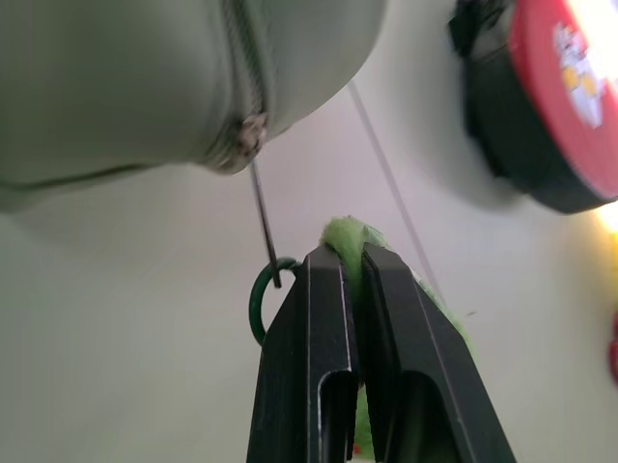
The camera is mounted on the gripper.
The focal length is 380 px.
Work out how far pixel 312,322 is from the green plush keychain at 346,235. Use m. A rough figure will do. Close to 0.03 m.
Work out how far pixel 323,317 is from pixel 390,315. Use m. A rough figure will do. Close to 0.01 m.
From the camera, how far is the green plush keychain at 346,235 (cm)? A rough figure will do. It's 9 cm away.
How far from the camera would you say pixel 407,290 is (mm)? It's roughly 72 mm from the lens.
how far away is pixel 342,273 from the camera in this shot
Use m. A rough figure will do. About 0.08 m.
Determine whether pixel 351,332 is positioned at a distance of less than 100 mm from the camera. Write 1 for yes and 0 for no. 1
